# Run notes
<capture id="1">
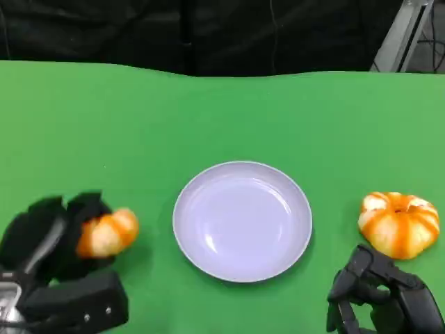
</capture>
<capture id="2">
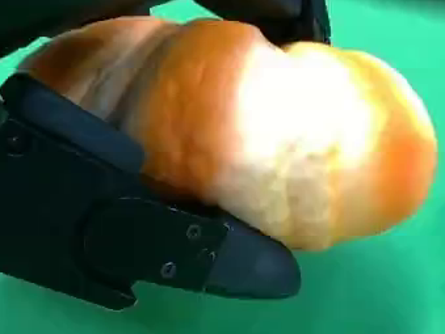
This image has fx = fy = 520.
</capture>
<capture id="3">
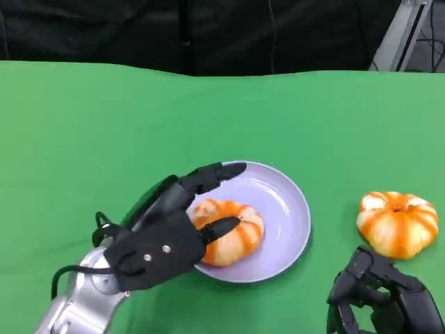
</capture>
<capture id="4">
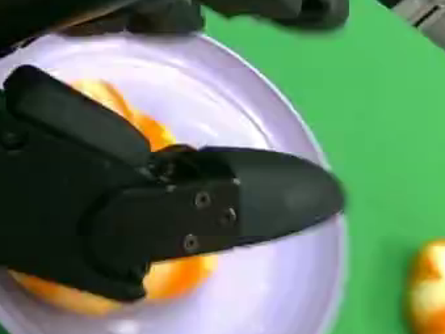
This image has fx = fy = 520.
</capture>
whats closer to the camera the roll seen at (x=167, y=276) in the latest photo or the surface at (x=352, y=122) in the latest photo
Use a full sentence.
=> Of the two, the roll seen at (x=167, y=276) in the latest photo and the surface at (x=352, y=122) in the latest photo, the one nearest the camera is the roll seen at (x=167, y=276) in the latest photo.
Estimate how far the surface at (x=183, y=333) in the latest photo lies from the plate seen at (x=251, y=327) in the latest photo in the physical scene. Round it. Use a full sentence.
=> The segment joining the plate seen at (x=251, y=327) in the latest photo and the surface at (x=183, y=333) in the latest photo has a length of 3 cm.
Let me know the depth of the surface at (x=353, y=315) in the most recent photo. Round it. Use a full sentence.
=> The range from the camera to the surface at (x=353, y=315) in the most recent photo is 29 cm.
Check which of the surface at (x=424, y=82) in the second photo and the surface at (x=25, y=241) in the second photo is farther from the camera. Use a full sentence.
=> Comparing the surface at (x=25, y=241) in the second photo and the surface at (x=424, y=82) in the second photo, the more distant object is the surface at (x=424, y=82) in the second photo.
